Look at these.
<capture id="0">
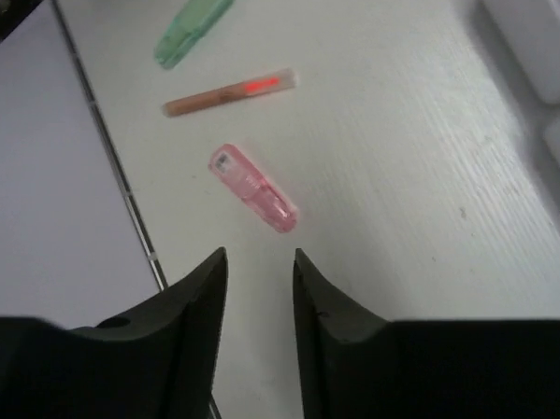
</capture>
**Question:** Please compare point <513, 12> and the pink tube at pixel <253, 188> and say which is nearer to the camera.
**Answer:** Point <513, 12> and the pink tube at pixel <253, 188> differ in depth, and the closer of them is point <513, 12>.

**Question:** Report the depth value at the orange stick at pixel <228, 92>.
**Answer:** From the viewpoint of this photo, the orange stick at pixel <228, 92> is 29.2 cm away.

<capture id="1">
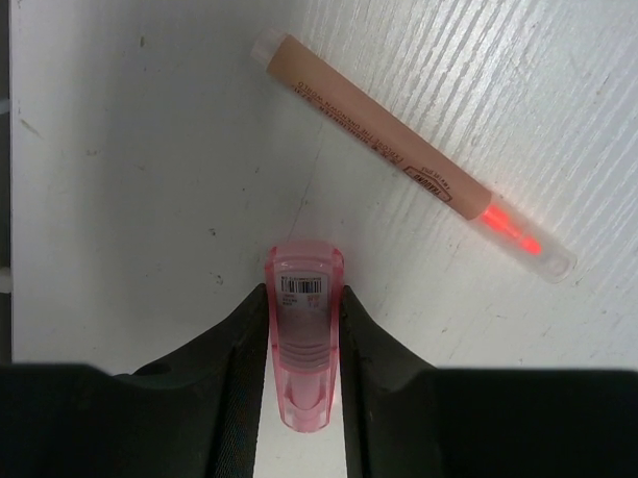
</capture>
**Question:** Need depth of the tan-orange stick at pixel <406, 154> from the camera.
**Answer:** The depth of the tan-orange stick at pixel <406, 154> is 11.7 cm.

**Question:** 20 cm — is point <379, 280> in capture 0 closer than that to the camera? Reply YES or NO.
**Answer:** NO

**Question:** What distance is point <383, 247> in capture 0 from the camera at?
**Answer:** Along the camera's viewing axis, point <383, 247> in capture 0 is 26.4 cm out.

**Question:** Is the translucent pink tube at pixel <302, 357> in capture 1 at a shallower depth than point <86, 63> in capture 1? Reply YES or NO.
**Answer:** NO

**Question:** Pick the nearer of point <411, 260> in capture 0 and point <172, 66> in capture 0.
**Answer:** Of point <411, 260> in capture 0 and point <172, 66> in capture 0, nearest the camera position is point <411, 260> in capture 0.

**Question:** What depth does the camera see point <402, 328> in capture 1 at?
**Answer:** The estimated depth of point <402, 328> in capture 1 from the camera is 15.4 cm.

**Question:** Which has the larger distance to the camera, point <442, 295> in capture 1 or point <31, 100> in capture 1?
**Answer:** Seen from the camera, of point <442, 295> in capture 1 and point <31, 100> in capture 1 the further one is point <442, 295> in capture 1.

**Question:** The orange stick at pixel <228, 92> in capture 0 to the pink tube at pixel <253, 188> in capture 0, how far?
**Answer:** The Euclidean distance from the orange stick at pixel <228, 92> in capture 0 to the pink tube at pixel <253, 188> in capture 0 measures 7.9 cm.

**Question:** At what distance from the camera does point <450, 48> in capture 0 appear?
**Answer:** As far as I can tell, point <450, 48> in capture 0 is 24.3 cm from the camera.

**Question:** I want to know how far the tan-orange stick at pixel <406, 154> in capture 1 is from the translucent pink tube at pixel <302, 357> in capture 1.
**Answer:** distance from the tan-orange stick at pixel <406, 154> in capture 1 to the translucent pink tube at pixel <302, 357> in capture 1 is roughly 7.8 cm

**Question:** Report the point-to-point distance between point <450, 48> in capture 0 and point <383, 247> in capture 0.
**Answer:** The vector from point <450, 48> in capture 0 to point <383, 247> in capture 0 has a length of 14.1 cm.

